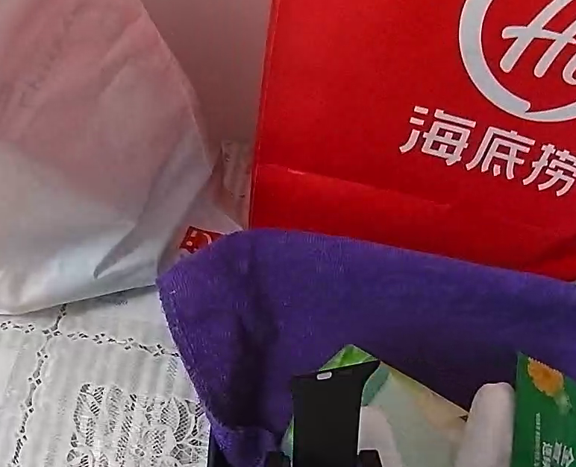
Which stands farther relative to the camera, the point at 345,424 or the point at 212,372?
the point at 212,372

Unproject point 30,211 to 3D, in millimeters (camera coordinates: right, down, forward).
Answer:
(-93, -13, 150)

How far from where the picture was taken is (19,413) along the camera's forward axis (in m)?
0.169

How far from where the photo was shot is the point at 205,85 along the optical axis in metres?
0.269

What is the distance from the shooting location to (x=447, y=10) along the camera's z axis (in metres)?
0.161

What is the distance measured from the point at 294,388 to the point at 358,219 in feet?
0.453

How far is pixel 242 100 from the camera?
0.859ft

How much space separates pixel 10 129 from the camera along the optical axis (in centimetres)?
11.9

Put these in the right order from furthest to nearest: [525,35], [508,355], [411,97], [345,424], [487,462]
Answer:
[508,355] > [411,97] > [525,35] > [487,462] > [345,424]

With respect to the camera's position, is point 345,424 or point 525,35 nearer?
point 345,424

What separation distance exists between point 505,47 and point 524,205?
9.3 centimetres

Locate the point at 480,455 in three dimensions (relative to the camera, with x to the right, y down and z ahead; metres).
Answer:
(0.066, 0.073, 0.132)

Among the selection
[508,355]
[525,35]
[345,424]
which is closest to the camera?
[345,424]

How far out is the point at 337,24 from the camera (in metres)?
0.173

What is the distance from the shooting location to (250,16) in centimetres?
25.9

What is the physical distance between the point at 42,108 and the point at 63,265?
0.257 ft

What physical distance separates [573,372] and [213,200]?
23.0cm

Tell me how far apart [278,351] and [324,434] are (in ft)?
0.285

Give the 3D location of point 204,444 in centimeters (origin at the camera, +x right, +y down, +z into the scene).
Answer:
(-3.7, 8.7, 17.5)

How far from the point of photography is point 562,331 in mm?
230

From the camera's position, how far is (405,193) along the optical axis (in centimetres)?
22.9

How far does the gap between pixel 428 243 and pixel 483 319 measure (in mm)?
51

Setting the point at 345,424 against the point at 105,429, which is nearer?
the point at 345,424
